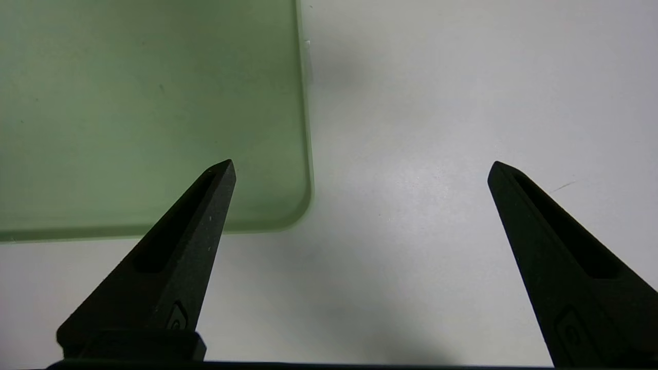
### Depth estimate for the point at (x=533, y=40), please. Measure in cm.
24.7 centimetres

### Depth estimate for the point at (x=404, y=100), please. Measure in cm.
25.7 centimetres

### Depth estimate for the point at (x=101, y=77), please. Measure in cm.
25.2 centimetres

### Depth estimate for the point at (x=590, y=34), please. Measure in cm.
24.5 centimetres

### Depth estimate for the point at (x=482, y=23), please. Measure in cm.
24.4 centimetres

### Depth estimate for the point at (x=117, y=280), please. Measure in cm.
7.4 centimetres

